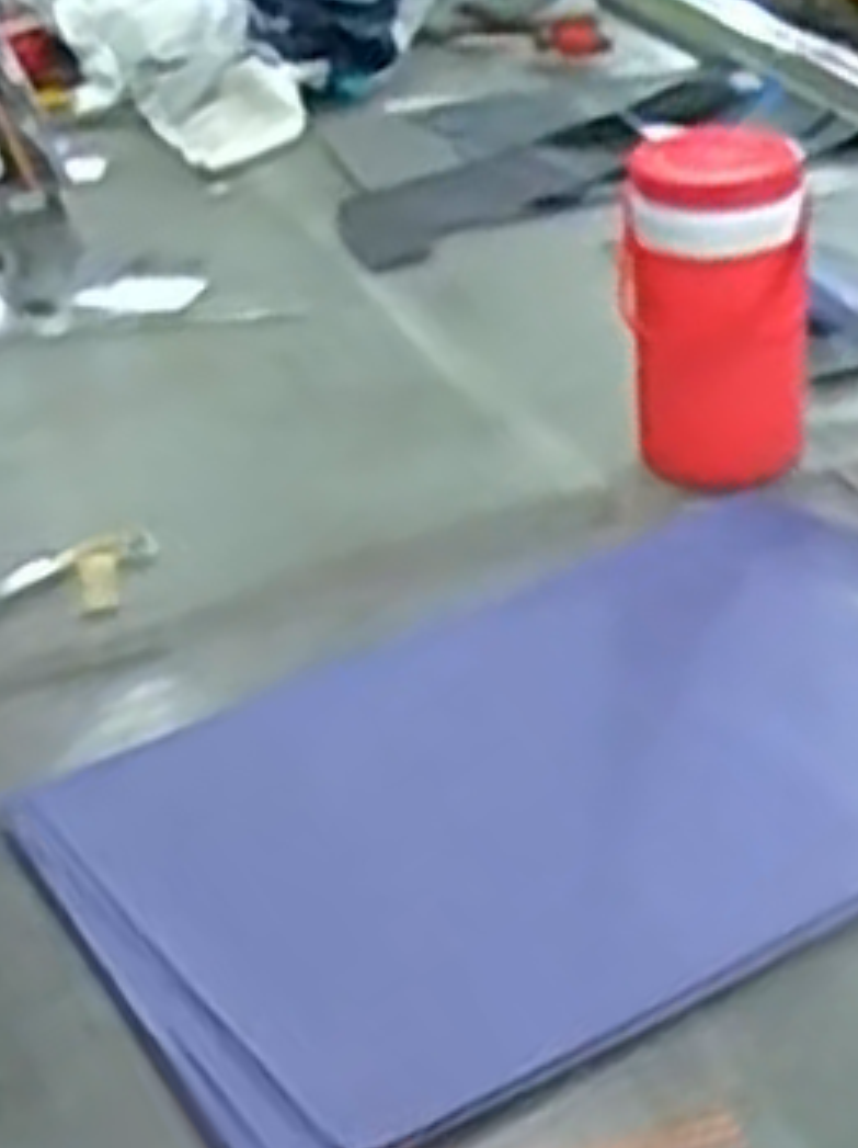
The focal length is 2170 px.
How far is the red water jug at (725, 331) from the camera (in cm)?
172.0
